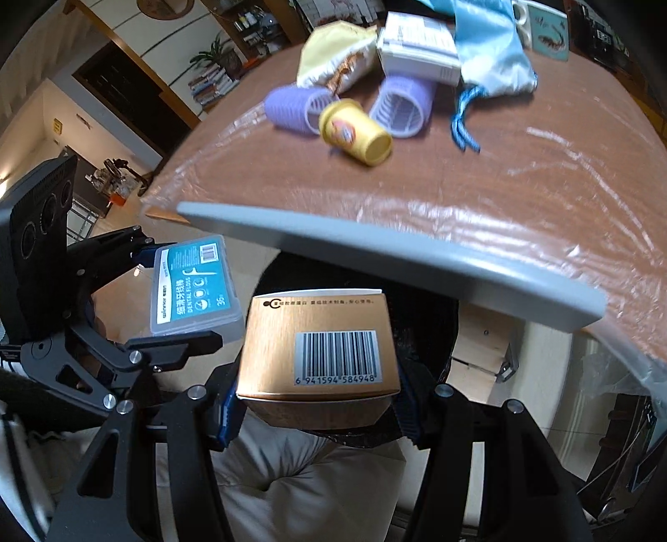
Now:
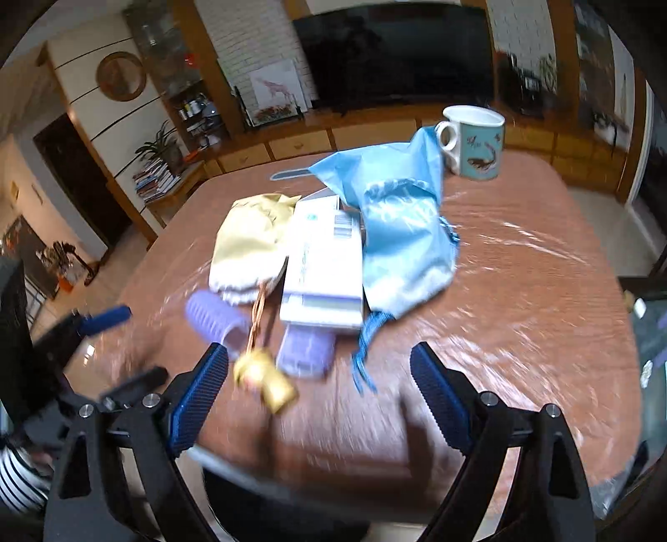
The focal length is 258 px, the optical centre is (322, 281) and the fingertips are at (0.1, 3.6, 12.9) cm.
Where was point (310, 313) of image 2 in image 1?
[412, 51]
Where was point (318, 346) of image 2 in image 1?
[417, 92]
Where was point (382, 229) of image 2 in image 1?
[469, 19]
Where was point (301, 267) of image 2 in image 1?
[397, 34]
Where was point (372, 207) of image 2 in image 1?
[458, 3]
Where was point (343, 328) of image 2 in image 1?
[444, 67]
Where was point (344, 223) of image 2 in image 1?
[433, 25]
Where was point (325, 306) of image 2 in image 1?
[425, 51]
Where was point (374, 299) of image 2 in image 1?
[468, 74]
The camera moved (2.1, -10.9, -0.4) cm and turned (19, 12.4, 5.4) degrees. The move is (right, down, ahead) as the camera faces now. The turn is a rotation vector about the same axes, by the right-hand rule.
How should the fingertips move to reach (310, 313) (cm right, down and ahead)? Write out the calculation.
Same point in image 1: (412, 51)
Lens distortion: too large to triangulate
Estimated depth: about 13.8 cm
Right of the camera = (x - centre x) * depth / focal length = (310 - 322) * 13.8 / 258 = -0.6 cm
Down from the camera = (y - centre y) * depth / focal length = (313 - 281) * 13.8 / 258 = 1.7 cm
From the fingertips = (right, down, depth) - fingertips = (-0.6, 1.7, 13.8) - (0.1, 3.6, 12.9) = (-0.7, -1.9, 0.9) cm
Between the fingers? maybe
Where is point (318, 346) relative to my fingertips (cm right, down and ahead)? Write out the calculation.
Same point in image 1: (417, 92)
Lens distortion: too large to triangulate
Estimated depth: about 15.6 cm
Right of the camera = (x - centre x) * depth / focal length = (318 - 322) * 15.6 / 258 = -0.2 cm
Down from the camera = (y - centre y) * depth / focal length = (346 - 281) * 15.6 / 258 = 3.9 cm
From the fingertips = (right, down, depth) - fingertips = (-0.2, 3.9, 15.6) - (0.1, 3.6, 12.9) = (-0.3, 0.3, 2.7) cm
Between the fingers? no
